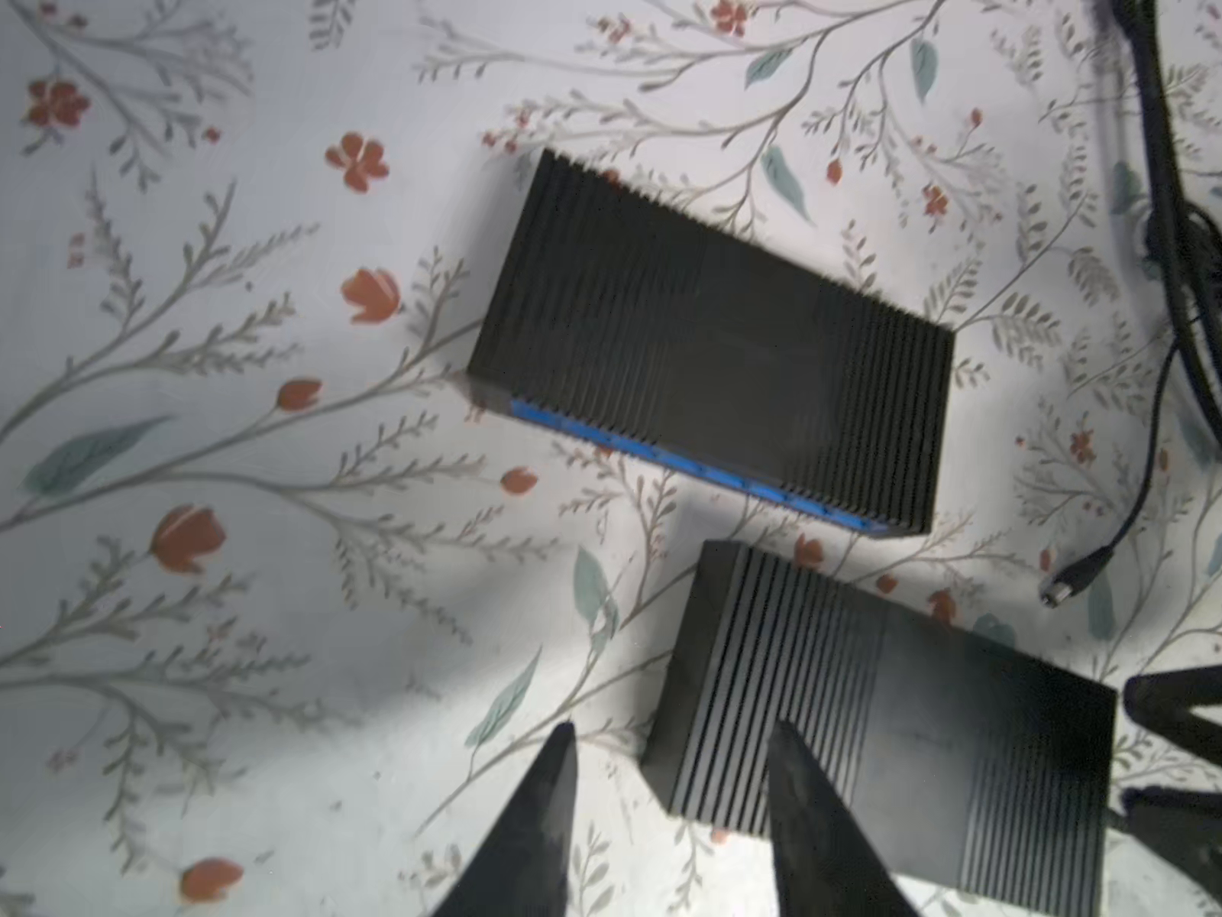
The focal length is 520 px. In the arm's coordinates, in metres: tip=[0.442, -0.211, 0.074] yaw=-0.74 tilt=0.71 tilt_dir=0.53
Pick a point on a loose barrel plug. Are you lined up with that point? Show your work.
Loose barrel plug: at (1073, 583)
Where the gripper would land if lowered straight down: (617, 687)
Error right in the image ≈ 0.175 m
Error up in the image ≈ 0.025 m
Image right, in the arm's axes = (cos(yaw), sin(yaw)) = (cos(-0.74), sin(-0.74)) = (0.738, -0.674)
Image up, in the arm's axes = (-sin(yaw), cos(yaw)) = (0.674, 0.738)
Move = error right · image right + error up · image up = 0.175 · (0.738, -0.674) + 0.025 · (0.674, 0.738) = (0.146, -0.100) m
Goal = tip + move = (0.442, -0.211) + (0.146, -0.100) = (0.588, -0.311) m
Distance to move = √(0.146² + (-0.100)²) = 0.177 m
Lined up (within 0.02 m)? 0.177 ≥ 0.02, so no
